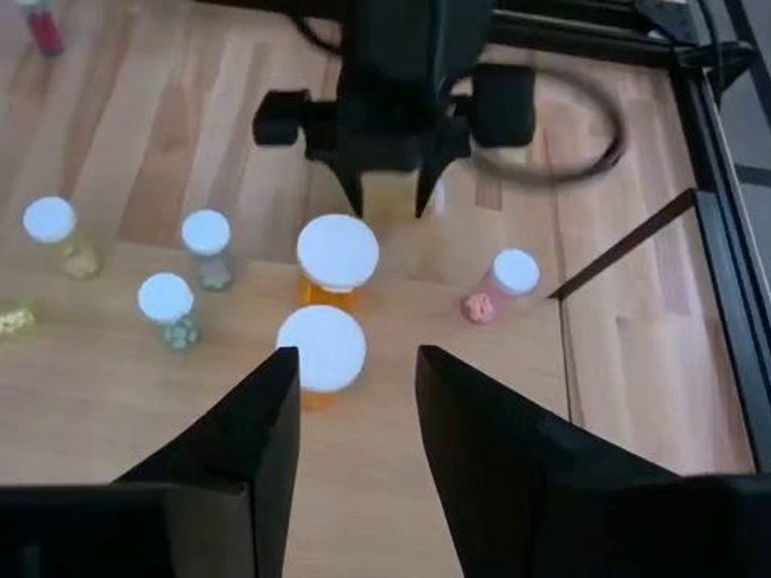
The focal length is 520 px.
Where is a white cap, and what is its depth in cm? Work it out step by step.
Position in the image: (320, 329)
Edges: (302, 309), (347, 385)
Apparent size = sqrt((347 - 302)^2 + (385 - 309)^2) = 88 px
Actual size ≈ 4.5 cm
Distance from the camera = focal length * actual size / apparent size = 520 * 4.5 / 88 = 26.6 cm
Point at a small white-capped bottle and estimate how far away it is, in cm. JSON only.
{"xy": [50, 215], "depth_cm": 28.6}
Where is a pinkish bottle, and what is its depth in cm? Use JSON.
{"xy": [509, 280], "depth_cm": 29.3}
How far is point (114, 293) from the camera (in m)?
0.335
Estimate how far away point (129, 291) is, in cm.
33.6
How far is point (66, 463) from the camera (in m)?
0.291
